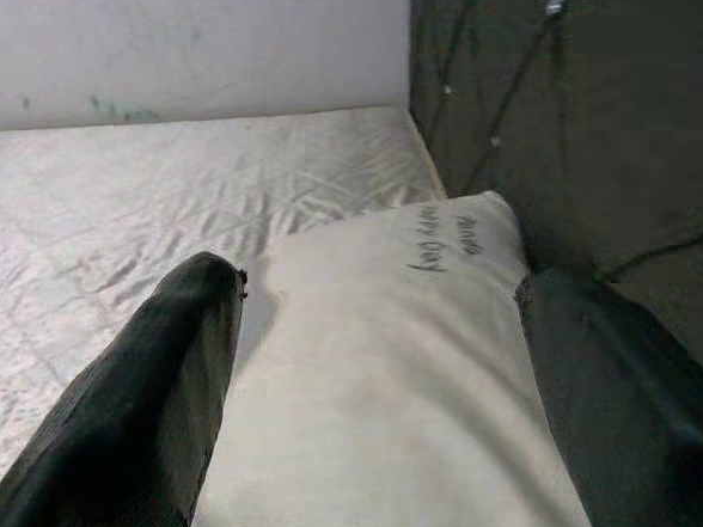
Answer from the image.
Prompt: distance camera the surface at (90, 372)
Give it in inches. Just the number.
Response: 2.5

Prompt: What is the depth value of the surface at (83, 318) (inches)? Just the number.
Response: 26.6

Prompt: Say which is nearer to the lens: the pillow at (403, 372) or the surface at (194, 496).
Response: surface at (194, 496)

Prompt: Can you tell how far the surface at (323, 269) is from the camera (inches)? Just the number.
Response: 18.9

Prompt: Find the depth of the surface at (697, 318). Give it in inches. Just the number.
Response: 11.3

